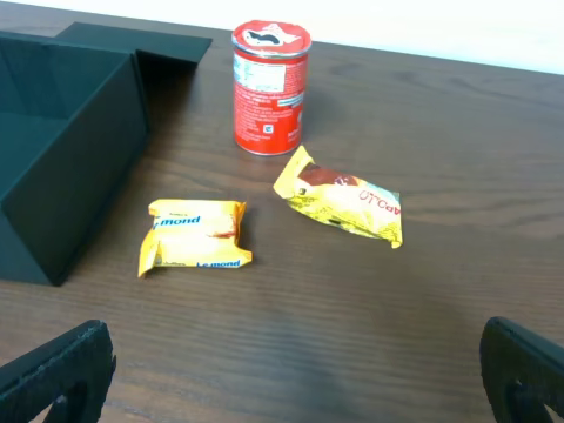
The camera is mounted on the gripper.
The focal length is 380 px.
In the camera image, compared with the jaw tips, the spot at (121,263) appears higher.
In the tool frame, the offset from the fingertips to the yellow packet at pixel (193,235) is 67 mm to the left, 53 mm down and 158 mm forward.
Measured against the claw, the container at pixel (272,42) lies left.
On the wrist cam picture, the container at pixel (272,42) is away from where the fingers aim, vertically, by 66 mm up.
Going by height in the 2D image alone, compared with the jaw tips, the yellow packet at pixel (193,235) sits higher.
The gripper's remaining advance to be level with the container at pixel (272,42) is 266 mm.
